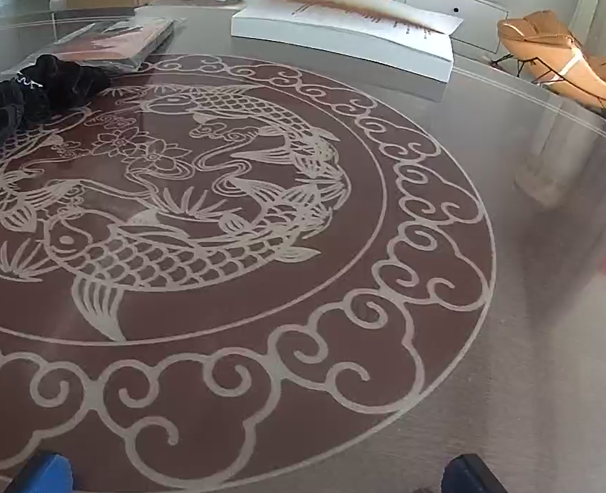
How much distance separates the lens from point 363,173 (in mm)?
227

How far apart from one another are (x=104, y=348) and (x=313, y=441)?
0.074 metres

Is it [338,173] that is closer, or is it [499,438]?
[499,438]

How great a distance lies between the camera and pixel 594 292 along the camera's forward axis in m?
0.191

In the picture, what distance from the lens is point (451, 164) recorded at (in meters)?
0.252

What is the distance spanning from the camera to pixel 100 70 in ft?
0.839

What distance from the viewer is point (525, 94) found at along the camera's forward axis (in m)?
0.409

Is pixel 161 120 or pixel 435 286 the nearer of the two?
pixel 435 286

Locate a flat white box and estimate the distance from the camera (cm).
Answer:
(338, 28), 36.9 cm

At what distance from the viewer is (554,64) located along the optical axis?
1507mm

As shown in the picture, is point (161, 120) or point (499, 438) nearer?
point (499, 438)

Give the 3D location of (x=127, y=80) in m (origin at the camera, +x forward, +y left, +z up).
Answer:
(0.295, 0.125, 0.129)

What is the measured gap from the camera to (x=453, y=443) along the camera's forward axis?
0.123 meters

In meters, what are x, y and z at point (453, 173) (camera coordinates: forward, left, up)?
(0.244, -0.087, 0.045)

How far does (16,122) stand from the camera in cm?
21.1

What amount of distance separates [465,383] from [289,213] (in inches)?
3.98

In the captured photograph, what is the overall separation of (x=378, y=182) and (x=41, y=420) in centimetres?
18.4

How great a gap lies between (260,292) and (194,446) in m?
0.062
